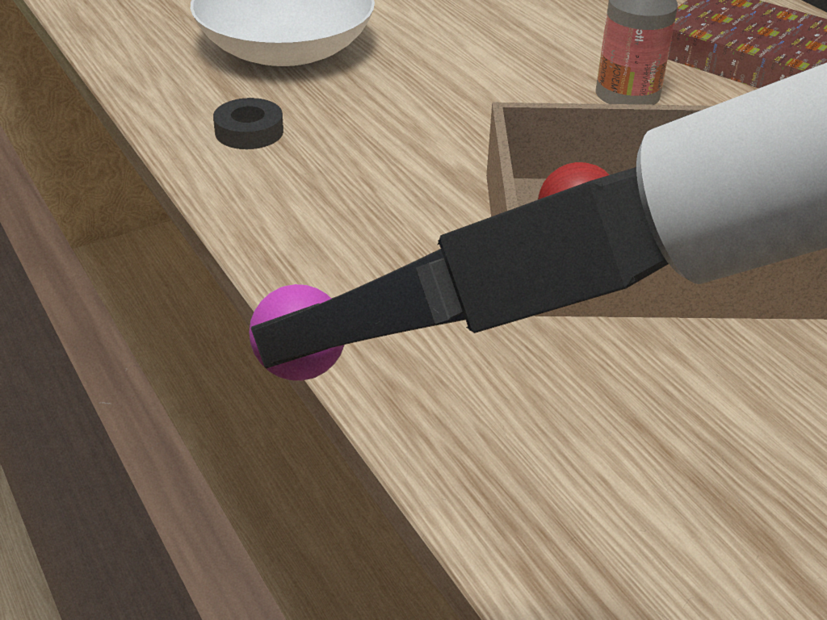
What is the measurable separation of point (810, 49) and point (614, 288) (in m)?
0.91

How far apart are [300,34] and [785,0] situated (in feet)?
1.95

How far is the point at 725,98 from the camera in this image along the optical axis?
1091 mm

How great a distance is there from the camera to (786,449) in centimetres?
71.1

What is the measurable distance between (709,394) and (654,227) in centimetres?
45.4

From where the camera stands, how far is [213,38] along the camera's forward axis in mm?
1083

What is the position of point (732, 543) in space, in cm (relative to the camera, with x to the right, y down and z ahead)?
(19.6, 14.3, 64.8)

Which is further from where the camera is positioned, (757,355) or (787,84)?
(757,355)

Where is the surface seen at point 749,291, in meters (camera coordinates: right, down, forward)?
(0.254, -0.014, 0.799)

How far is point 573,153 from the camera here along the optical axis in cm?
94.3

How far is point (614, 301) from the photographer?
804mm

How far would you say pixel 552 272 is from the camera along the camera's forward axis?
317 mm

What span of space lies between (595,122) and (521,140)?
66 millimetres

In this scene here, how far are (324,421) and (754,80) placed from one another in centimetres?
64.1

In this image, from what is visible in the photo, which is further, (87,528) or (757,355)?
(757,355)

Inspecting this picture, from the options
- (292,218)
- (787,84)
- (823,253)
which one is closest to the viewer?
(787,84)

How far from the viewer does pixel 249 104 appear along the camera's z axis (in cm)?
102.0

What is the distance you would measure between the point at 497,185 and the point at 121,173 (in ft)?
4.24

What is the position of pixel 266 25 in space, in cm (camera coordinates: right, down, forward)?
(-16.5, -32.0, 118.9)

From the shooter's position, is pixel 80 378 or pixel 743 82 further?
pixel 743 82

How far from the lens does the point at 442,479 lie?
0.68m

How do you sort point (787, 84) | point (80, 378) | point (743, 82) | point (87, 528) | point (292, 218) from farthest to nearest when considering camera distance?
point (743, 82), point (292, 218), point (87, 528), point (80, 378), point (787, 84)

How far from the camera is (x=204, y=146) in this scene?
3.263ft
